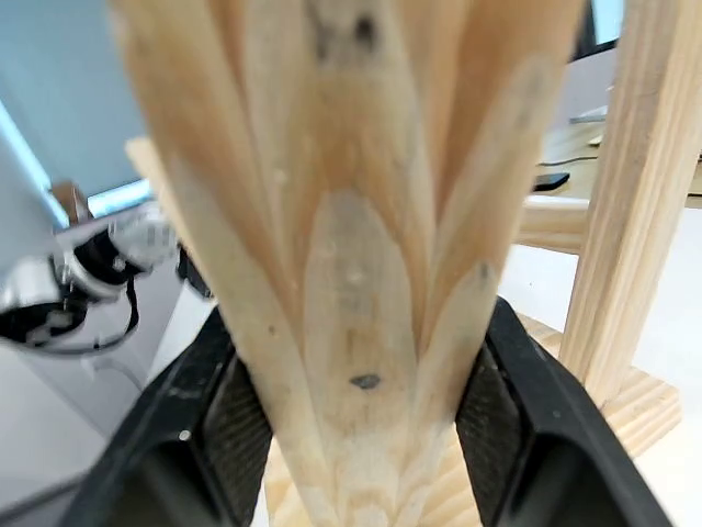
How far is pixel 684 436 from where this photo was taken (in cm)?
17.6

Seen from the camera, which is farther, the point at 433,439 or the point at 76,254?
the point at 76,254

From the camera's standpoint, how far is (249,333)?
2.27 inches

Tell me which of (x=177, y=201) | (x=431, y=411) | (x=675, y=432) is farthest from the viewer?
(x=675, y=432)

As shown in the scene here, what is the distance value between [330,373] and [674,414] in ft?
0.735

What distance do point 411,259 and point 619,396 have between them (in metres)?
0.201

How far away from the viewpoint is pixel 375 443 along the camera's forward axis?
0.072 metres

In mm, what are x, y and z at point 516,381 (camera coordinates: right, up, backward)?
(27, -18, -57)

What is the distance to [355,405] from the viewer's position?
65mm

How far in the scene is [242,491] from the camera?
6.7 cm

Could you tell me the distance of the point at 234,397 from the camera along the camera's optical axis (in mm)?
61

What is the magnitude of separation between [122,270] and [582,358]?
380mm

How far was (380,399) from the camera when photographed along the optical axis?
0.065 meters

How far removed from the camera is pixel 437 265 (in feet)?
0.172

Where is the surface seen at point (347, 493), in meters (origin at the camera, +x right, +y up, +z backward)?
(-0.002, -0.054, -0.083)

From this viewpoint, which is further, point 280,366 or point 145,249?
point 145,249

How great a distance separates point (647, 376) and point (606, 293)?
9.9 centimetres

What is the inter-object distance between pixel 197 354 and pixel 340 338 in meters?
0.027

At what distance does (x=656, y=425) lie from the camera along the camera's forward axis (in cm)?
17.8

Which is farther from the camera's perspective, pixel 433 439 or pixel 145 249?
pixel 145 249

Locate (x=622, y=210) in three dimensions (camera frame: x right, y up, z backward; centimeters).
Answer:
(9.4, 2.3, -11.8)

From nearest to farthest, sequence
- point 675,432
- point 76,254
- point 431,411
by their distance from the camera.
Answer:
point 431,411, point 675,432, point 76,254
